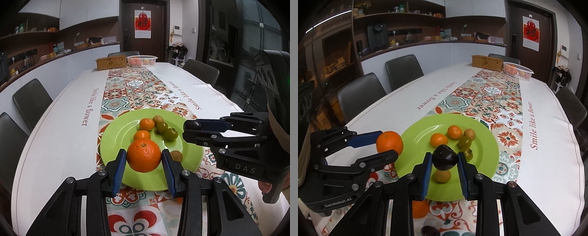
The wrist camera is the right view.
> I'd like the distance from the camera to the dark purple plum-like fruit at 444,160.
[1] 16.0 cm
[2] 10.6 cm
2
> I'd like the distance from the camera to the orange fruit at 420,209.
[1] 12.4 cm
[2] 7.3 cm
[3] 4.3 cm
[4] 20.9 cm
1
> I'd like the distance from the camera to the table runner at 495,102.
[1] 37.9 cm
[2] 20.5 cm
1
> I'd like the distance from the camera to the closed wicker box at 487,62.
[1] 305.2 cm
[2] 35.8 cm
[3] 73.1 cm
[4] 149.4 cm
3
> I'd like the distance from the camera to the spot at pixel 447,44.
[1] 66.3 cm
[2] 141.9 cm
2
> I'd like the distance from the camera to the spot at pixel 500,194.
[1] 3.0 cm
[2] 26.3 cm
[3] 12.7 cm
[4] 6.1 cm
4
